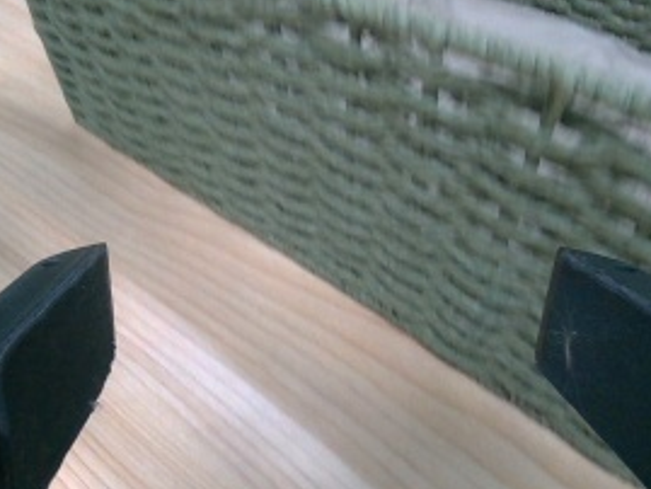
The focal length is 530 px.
Between pixel x=451, y=231 and pixel x=131, y=349, the nearer to the camera turns out to be pixel x=451, y=231.
The direct distance between pixel x=264, y=388 and pixel x=131, y=349 works out to 5.4 centimeters.
Along the camera's viewing axis, pixel x=264, y=388 is 18.9 centimeters out.
The vector from pixel x=61, y=10 to pixel x=366, y=95 has a length of 16.3 centimeters.
The distance from the camera to pixel x=649, y=146 is 10.9 centimeters.
